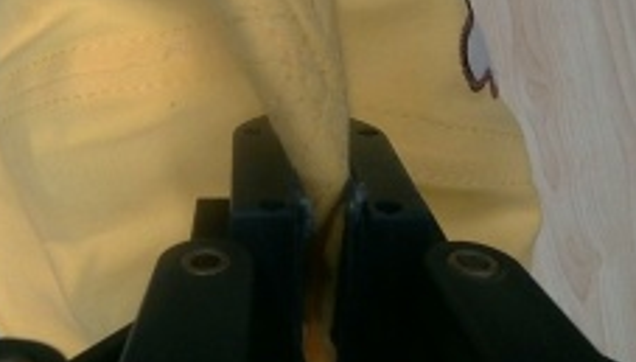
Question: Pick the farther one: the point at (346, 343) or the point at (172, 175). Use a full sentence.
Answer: When the point at (346, 343) and the point at (172, 175) are compared by camera distance, the farther is the point at (172, 175).

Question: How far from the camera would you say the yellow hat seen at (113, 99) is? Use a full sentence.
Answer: From the lens, the yellow hat seen at (113, 99) is about 13.1 cm away.

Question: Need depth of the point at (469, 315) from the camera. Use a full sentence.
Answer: The point at (469, 315) appears at a camera distance of 6.7 cm.

